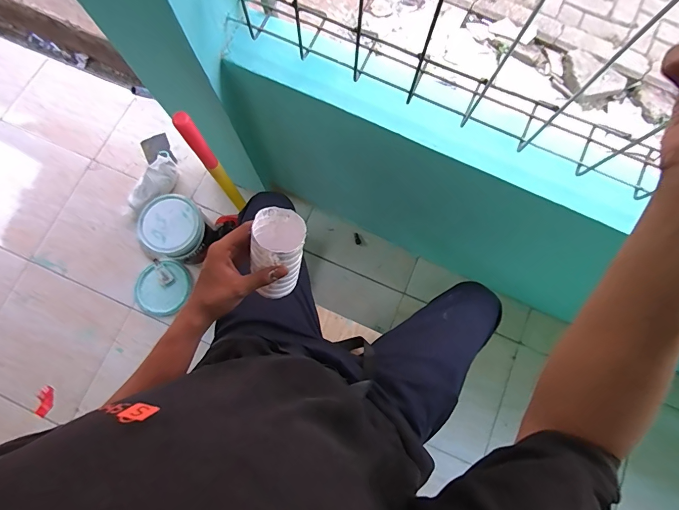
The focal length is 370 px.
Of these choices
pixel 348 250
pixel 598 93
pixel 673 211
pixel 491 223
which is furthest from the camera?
pixel 598 93

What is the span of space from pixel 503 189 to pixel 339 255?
1.761ft

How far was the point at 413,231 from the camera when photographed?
1.213 m

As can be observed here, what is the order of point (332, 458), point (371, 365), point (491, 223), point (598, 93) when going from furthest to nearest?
point (598, 93)
point (491, 223)
point (371, 365)
point (332, 458)

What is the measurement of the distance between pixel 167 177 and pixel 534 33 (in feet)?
5.679

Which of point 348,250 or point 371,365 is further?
point 348,250

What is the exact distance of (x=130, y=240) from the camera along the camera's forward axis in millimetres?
1179

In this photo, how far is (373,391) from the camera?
56.3cm

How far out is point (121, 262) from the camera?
1.169 metres

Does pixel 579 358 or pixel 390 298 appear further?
pixel 390 298

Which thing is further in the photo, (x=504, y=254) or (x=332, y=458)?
(x=504, y=254)

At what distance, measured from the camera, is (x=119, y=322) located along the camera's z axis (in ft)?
3.737

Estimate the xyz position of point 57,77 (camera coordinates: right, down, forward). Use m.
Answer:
(-1.017, -0.639, 1.322)

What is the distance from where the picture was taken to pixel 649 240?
0.263m

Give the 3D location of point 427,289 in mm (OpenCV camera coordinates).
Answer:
(291, 116, 1217)

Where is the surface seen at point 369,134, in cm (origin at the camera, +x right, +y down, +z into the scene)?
(8.4, -33.4, 102.2)

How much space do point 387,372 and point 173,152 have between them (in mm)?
1063

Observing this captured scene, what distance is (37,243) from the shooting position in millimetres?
1167

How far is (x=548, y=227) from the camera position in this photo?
104.1 cm

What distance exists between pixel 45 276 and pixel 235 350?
0.962m

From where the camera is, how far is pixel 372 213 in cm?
120.9

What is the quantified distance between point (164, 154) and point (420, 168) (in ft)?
2.768

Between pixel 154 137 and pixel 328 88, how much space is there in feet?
2.888
